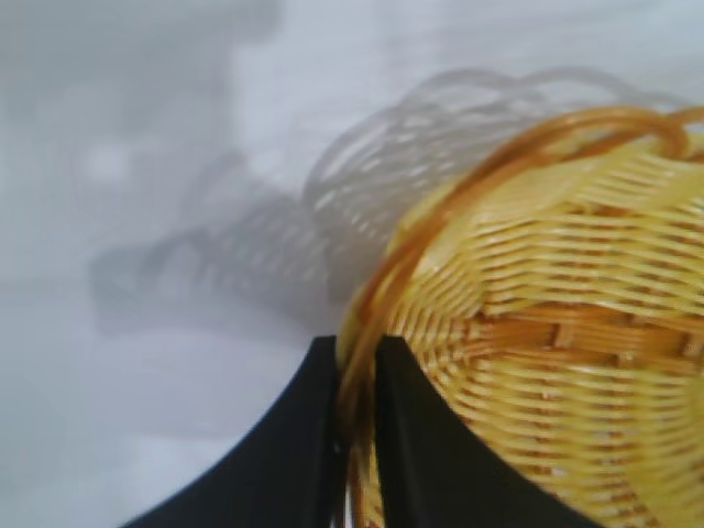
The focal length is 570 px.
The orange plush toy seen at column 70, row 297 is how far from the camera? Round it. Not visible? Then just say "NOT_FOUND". NOT_FOUND
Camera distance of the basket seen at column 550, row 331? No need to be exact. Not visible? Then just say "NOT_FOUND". 149 mm
